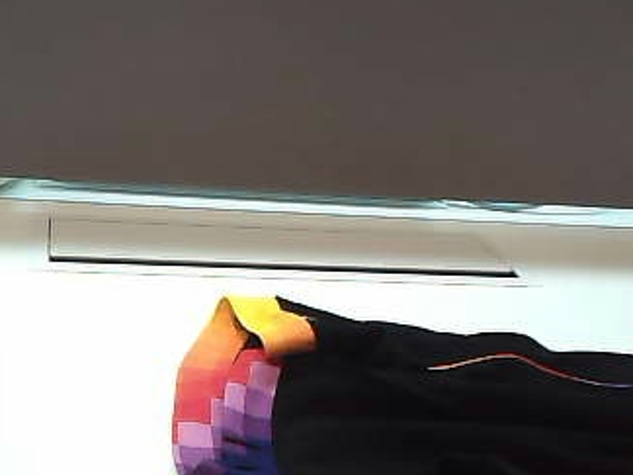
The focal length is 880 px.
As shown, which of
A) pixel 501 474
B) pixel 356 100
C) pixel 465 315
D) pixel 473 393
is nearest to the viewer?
pixel 501 474

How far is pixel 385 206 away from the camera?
2.773ft

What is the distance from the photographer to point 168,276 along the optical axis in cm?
63.4

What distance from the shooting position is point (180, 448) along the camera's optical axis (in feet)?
1.397

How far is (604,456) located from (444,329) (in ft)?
0.576

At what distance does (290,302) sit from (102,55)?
0.885ft

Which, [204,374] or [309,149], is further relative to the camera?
[309,149]

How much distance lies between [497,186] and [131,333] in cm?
42.0

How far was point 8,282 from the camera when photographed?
587 mm

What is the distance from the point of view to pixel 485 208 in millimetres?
900

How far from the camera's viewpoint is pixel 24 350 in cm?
50.4

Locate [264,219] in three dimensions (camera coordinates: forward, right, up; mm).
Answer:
(780, -45, 16)

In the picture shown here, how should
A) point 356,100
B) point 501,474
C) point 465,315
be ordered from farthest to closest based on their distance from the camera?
point 356,100
point 465,315
point 501,474

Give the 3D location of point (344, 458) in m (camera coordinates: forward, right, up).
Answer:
(0.440, 0.014, -0.110)

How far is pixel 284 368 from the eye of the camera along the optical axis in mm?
505

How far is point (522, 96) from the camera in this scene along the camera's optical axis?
0.799 metres

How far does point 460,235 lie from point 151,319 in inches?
13.69

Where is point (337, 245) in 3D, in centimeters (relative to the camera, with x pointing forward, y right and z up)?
(74.7, 1.7, -0.7)

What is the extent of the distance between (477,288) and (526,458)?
26.5cm

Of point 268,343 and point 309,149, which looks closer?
point 268,343

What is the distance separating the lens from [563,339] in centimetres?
63.6

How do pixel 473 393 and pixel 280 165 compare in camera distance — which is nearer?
pixel 473 393

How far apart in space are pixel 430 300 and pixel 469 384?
176 millimetres
